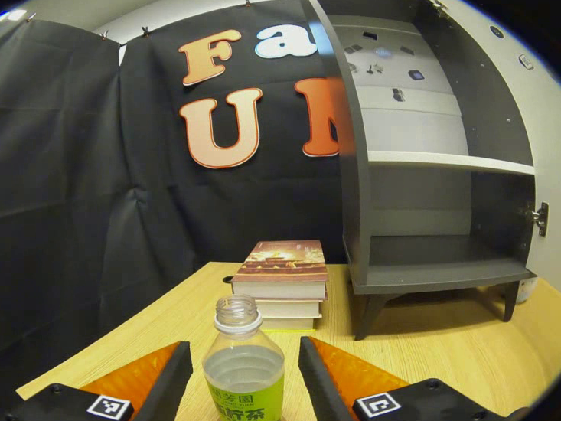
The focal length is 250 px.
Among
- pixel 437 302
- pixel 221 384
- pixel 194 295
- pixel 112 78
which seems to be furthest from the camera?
pixel 112 78

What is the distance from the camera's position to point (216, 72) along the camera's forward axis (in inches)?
29.91

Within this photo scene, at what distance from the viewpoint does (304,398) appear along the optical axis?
0.239 meters

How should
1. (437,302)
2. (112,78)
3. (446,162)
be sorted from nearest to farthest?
(446,162)
(437,302)
(112,78)

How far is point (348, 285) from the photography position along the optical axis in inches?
23.18

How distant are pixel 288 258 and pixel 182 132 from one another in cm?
67.5

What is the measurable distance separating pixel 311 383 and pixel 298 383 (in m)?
0.254

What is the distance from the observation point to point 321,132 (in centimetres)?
72.0

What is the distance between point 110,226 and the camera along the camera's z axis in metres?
0.715

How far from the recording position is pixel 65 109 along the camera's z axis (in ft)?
1.715

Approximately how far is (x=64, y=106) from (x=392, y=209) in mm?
1066

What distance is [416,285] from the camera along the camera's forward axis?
1.010ft

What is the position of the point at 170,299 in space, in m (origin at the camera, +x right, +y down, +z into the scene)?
(-0.283, 0.263, 0.549)

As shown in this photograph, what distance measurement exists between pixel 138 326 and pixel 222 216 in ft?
1.778

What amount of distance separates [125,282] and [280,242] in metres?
0.613

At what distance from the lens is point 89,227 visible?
2.064 ft

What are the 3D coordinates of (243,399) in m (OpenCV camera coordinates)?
(-0.019, 0.150, 0.122)

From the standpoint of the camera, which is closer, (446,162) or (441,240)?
(446,162)

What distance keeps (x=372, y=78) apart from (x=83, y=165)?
94.2 centimetres

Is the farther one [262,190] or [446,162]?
[262,190]

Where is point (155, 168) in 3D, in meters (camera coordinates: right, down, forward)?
(-0.480, -0.197, 0.857)

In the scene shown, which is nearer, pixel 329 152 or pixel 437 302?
pixel 437 302

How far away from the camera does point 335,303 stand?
509mm
